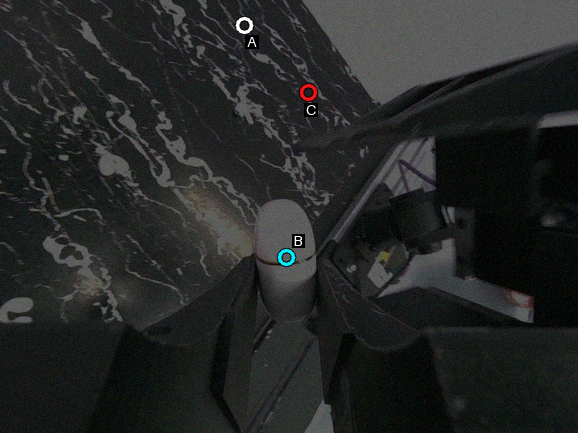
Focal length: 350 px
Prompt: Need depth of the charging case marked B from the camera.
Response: About 124 millimetres

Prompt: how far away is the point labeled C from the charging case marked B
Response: About 515 millimetres

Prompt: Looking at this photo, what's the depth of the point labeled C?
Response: About 585 millimetres

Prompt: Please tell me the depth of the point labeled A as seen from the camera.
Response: About 538 millimetres

